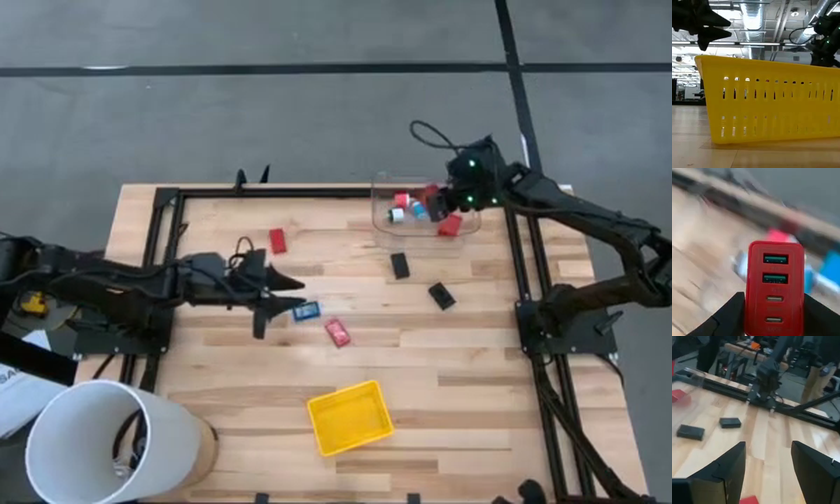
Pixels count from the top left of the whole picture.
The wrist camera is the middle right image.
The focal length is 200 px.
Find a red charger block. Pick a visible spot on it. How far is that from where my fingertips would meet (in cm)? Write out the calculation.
Where the fingertips would meet: pixel (771, 301), depth ~ 10.9 cm
Red charger block: pixel (775, 288), depth ~ 9.2 cm
Forward = object depth - fingertip depth = 9.2 - 10.9 = -1.7 cm
Right of the fingertips ~ 0.0 cm
Down from the fingertips ~ -0.9 cm
Distance = sqrt(forward**2 + right**2 + down**2) = sqrt((-1.7)**2 + 0.0**2 + (-0.9)**2) = 1.9 cm
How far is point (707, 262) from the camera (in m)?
0.305
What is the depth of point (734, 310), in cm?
8.2
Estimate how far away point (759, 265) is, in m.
0.094
